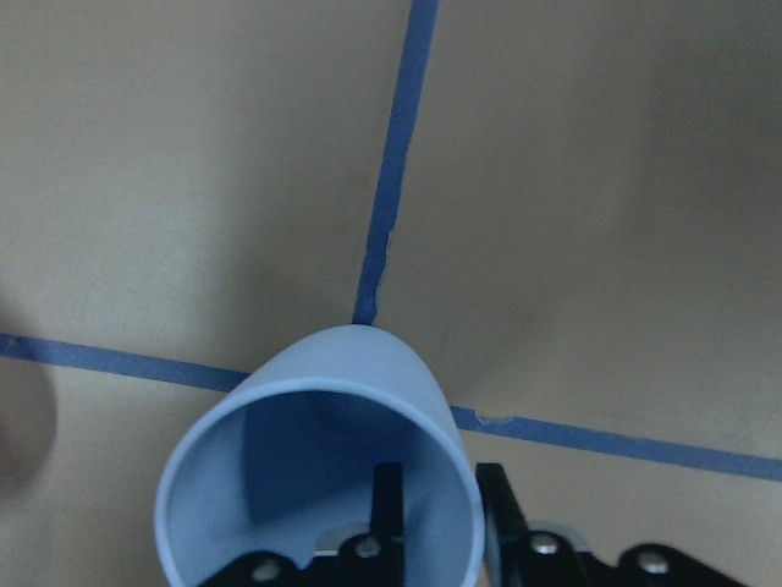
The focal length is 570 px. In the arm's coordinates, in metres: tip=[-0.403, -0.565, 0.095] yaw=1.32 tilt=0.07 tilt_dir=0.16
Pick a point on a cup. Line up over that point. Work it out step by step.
Cup: pixel (270, 473)
Spot straight below the gripper: (416, 390)
Offset right in the image ≈ -0.055 m
Offset up in the image ≈ -0.011 m
Image right, in the arm's axes = (cos(yaw), sin(yaw)) = (cos(1.32), sin(1.32)) = (0.248, 0.969)
Image up, in the arm's axes = (-sin(yaw), cos(yaw)) = (-0.969, 0.248)
Move = offset right × image right + offset up × image up = -0.055 × (0.248, 0.969) + (-0.011) × (-0.969, 0.248) = (-0.003, -0.056) m
Target = tip + move = (-0.403, -0.565) + (-0.003, -0.056) = (-0.406, -0.621) m
Distance to move = √((-0.003)² + (-0.056)²) = 0.056 m
Lined up already (within 0.02 m)? 0.056 ≥ 0.02, so no
